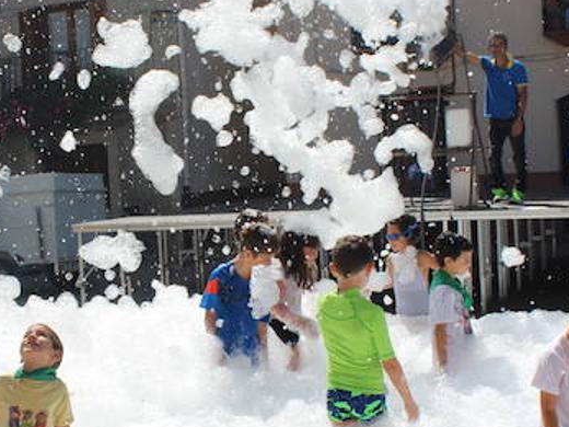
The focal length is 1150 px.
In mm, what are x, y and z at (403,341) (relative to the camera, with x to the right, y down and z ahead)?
(783, 851, 7736)

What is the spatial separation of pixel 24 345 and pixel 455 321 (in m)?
3.38

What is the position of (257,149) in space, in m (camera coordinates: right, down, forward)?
(-0.47, -1.11, 19.92)

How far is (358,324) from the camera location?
522cm

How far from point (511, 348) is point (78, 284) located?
716cm

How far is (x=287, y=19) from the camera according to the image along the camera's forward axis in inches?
686

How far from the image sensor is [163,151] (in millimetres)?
17968

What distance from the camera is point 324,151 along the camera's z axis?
1125cm

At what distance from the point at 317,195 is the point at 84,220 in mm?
3477

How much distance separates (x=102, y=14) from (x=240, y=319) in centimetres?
1406

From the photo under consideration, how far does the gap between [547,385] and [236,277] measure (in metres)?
2.94

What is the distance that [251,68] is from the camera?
11.4 m

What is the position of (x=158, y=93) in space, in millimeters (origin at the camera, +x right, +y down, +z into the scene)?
(-2152, -2037, 19425)

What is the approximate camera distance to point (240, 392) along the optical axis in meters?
6.91

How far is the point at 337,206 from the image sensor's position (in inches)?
393

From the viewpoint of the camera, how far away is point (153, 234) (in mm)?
14669

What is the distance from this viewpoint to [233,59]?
410 inches

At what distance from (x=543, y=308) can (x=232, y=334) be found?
13.3 feet

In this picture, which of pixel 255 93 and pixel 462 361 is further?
pixel 255 93
